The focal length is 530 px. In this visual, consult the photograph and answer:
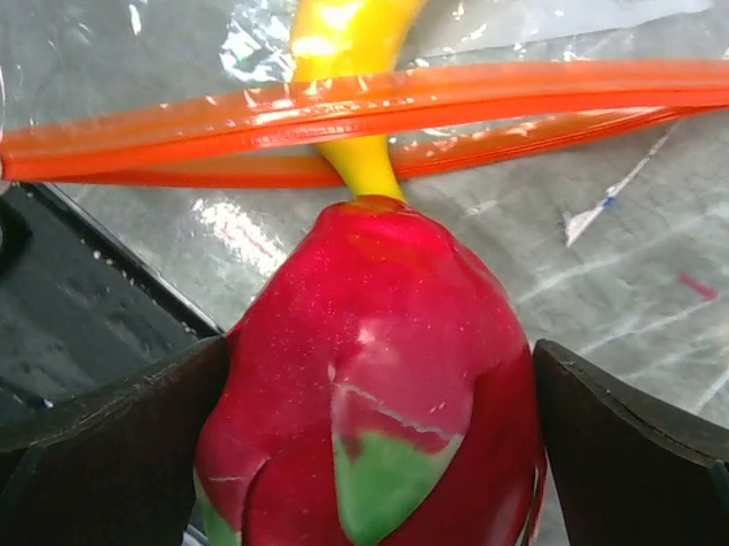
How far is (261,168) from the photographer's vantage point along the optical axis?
17.7cm

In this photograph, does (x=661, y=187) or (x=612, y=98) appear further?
(x=661, y=187)

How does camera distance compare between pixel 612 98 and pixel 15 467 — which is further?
pixel 612 98

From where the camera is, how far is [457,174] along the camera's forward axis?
189 mm

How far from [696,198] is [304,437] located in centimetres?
16.5

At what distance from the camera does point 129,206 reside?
0.653 ft

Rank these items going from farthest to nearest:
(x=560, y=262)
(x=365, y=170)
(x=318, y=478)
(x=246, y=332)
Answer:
(x=560, y=262) > (x=365, y=170) > (x=246, y=332) > (x=318, y=478)

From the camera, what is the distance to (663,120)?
7.00 inches

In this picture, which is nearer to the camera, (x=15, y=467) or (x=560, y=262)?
(x=15, y=467)

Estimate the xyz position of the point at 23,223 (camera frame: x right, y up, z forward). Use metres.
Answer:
(-0.125, 0.018, 0.201)

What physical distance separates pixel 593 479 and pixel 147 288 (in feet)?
0.542

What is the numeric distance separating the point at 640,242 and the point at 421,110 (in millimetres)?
107

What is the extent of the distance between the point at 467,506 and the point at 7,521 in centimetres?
7.8

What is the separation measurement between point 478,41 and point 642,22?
0.058 metres

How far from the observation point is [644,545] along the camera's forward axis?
7.8 cm

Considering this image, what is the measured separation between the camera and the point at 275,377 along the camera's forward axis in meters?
0.109

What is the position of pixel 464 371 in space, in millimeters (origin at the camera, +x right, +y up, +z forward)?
(21, -20, 107)

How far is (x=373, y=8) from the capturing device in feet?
0.505

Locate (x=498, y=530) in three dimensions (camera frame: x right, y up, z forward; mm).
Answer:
(29, -56, 111)

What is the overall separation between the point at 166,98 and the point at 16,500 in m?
0.156

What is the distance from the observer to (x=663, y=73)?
148 millimetres

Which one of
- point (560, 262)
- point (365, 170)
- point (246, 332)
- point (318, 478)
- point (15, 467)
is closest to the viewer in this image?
point (15, 467)

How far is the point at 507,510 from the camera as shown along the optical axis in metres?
0.112
